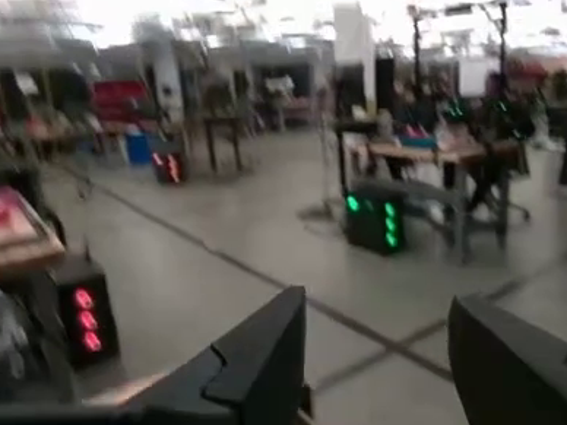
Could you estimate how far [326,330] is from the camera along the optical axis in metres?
2.741

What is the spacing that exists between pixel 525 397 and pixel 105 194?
7009 mm

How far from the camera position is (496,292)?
2.986 m

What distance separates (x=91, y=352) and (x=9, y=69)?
4.076 m

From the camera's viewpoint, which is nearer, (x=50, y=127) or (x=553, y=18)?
(x=553, y=18)

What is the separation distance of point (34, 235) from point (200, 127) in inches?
180.26

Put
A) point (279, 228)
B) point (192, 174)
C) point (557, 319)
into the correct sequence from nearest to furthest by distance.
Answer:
1. point (557, 319)
2. point (279, 228)
3. point (192, 174)

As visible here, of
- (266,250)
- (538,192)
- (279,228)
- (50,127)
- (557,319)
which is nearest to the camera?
(557,319)

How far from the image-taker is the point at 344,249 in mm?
4021

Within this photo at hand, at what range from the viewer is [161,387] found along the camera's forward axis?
6.4 cm

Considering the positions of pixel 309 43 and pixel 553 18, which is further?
pixel 309 43

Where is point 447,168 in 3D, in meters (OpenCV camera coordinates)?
(1.244, -0.332, 3.485)

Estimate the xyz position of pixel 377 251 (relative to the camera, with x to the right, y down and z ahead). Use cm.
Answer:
(77.5, 32.2, 382.1)

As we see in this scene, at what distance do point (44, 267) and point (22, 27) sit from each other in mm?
4505

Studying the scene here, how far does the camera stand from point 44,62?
218.35 inches

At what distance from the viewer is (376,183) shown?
3.845 meters

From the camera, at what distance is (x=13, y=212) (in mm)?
2384

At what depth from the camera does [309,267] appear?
3.702 metres

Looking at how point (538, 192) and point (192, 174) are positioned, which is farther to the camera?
point (192, 174)

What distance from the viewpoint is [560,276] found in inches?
122.00

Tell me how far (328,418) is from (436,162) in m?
1.994

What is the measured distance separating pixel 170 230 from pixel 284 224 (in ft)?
3.851

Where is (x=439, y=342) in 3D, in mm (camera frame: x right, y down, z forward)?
(847, 707, 2487)
